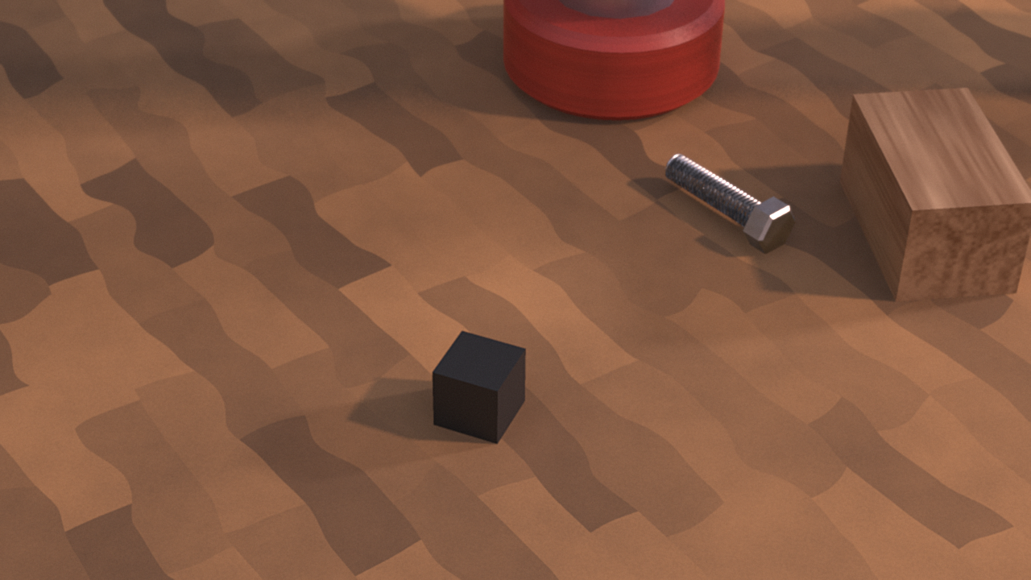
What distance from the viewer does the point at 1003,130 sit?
634mm

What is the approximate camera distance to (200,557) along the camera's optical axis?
465 millimetres

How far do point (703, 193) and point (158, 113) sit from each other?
204mm

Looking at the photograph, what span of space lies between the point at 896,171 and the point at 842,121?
9.2 centimetres

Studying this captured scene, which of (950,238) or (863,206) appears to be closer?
(950,238)

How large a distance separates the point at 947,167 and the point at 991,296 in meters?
0.044

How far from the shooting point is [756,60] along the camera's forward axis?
0.672 m

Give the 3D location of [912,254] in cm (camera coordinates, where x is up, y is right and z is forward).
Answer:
(1.1, 12.4, 54.3)

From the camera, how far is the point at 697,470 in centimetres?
49.3

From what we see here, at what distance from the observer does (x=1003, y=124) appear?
638 mm

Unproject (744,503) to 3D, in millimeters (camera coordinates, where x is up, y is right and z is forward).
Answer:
(-60, 64, 483)

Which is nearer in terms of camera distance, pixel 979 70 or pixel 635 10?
pixel 635 10

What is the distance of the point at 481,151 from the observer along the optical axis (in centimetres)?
62.1

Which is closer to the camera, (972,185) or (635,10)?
(972,185)

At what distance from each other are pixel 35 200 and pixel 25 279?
44 mm

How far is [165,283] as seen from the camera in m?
0.559

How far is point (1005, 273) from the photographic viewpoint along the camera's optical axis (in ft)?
1.814
